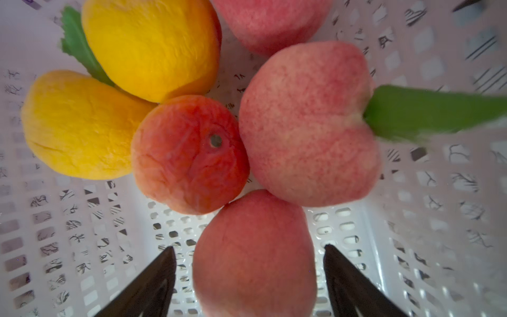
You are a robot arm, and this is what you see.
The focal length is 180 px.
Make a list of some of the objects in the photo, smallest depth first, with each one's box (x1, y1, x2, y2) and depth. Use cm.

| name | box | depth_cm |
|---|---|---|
| pink peach | [240, 41, 381, 207] | 7.0 |
| pink peach | [193, 190, 317, 317] | 8.1 |
| pink peach | [131, 96, 249, 215] | 8.4 |
| yellow mango | [82, 0, 222, 103] | 8.8 |
| pink peach | [213, 0, 332, 56] | 9.0 |
| yellow mango | [21, 70, 156, 180] | 9.8 |

